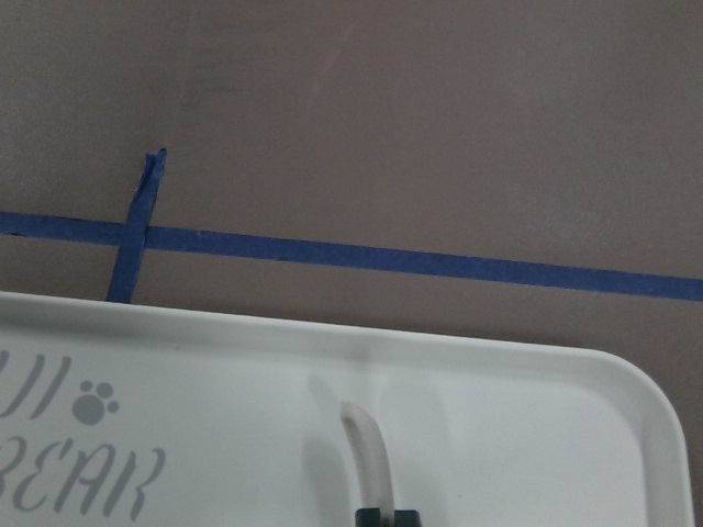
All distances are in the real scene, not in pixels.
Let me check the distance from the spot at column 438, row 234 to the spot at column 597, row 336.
Roughly 3 inches.
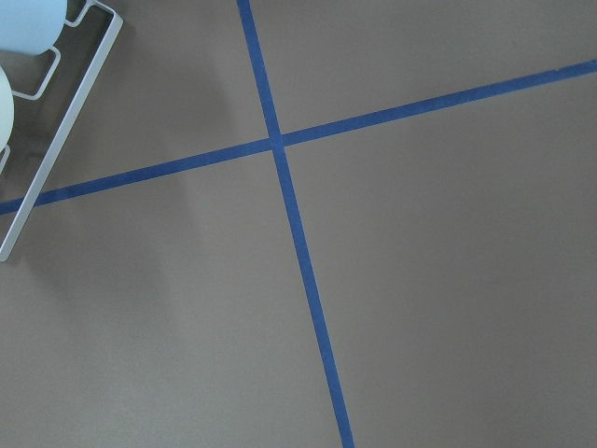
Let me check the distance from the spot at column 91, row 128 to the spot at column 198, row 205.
Roughly 5 inches.
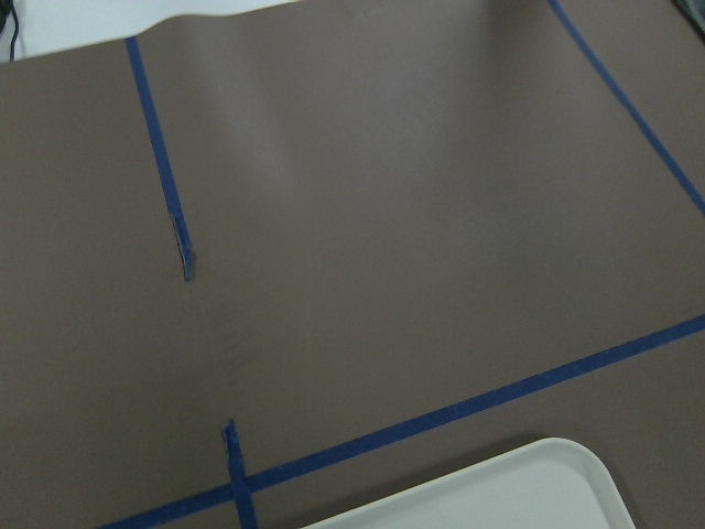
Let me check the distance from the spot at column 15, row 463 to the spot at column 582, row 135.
Roughly 19 inches.
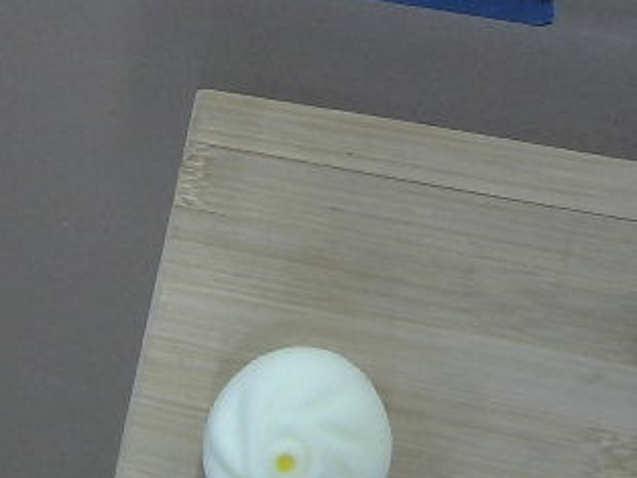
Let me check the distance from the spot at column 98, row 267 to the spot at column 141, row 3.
Roughly 4 inches.
